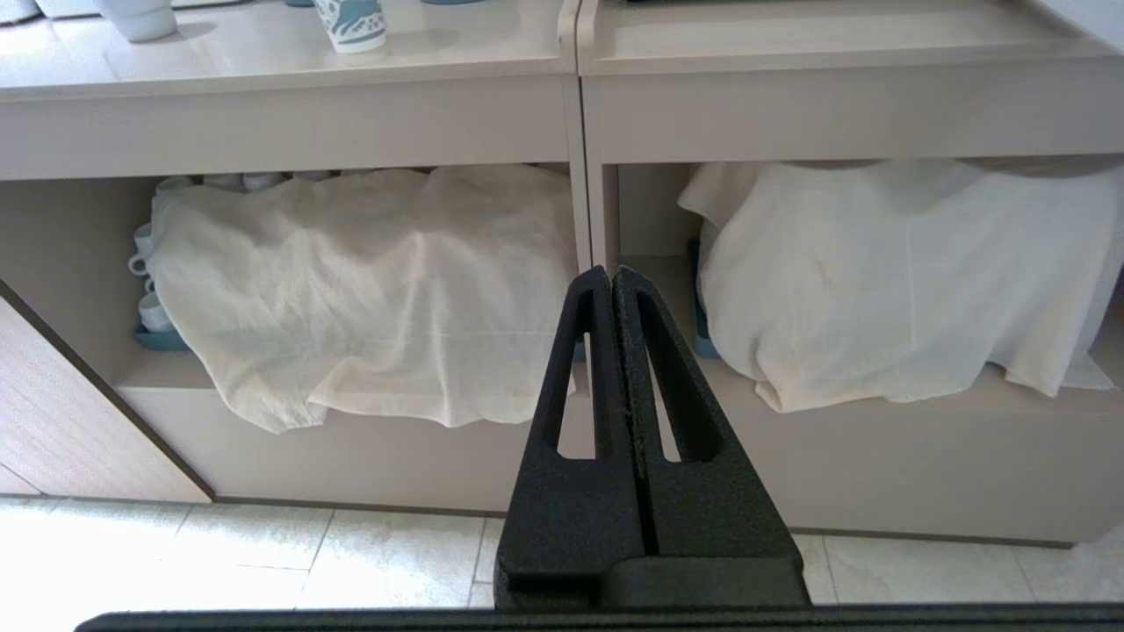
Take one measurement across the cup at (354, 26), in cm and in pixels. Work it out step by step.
Physical size ≈ 5.5 cm
Opposite edges: (324, 26), (385, 26)
Size in pixels = 385 - 324 = 61 px
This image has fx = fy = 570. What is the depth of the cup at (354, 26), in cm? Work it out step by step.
Depth = focal length × physical size / size in pixels = 570 × 5.5 / 61 = 51.4 cm
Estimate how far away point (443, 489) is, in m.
1.081
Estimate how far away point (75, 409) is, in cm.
97.5
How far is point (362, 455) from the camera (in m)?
1.016
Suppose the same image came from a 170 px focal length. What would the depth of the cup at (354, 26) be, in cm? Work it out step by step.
Depth = focal length × physical size / size in pixels = 170 × 5.5 / 61 = 15.3 cm
